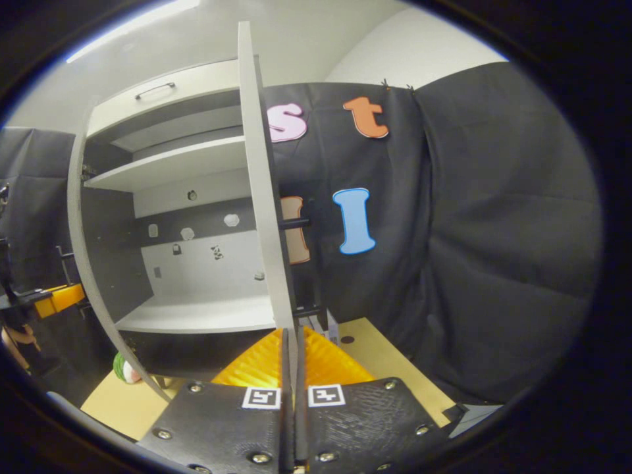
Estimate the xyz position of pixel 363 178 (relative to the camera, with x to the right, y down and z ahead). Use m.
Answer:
(0.166, -0.229, 0.696)

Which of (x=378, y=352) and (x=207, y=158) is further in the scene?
(x=378, y=352)

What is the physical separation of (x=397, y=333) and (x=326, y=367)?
2.837 ft

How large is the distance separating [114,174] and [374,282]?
2.839ft

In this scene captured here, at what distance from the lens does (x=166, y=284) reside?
0.569 metres

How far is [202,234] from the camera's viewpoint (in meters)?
0.573

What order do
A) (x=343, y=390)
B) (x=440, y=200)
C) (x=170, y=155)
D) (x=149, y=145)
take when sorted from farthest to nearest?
1. (x=440, y=200)
2. (x=149, y=145)
3. (x=170, y=155)
4. (x=343, y=390)

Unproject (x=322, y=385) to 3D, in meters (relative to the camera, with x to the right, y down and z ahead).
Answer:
(0.006, 0.076, 0.075)

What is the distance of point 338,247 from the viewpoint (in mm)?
712

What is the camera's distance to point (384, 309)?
2.481 ft

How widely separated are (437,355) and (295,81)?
1.432 m

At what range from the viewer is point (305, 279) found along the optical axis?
702 millimetres

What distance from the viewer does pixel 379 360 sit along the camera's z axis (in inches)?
21.26

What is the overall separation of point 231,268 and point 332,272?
339mm

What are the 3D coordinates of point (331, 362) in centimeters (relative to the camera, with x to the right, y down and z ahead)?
(1.0, 7.5, 9.5)

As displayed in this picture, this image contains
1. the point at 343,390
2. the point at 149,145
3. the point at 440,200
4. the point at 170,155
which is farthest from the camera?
the point at 440,200

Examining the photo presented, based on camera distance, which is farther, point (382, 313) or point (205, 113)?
point (382, 313)

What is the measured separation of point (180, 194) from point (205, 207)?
9.9cm

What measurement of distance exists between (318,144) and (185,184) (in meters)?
0.463

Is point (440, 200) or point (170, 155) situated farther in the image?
point (440, 200)

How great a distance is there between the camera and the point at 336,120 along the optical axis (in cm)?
67.1

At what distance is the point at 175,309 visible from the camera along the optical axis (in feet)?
1.577

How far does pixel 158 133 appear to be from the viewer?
1.350 ft
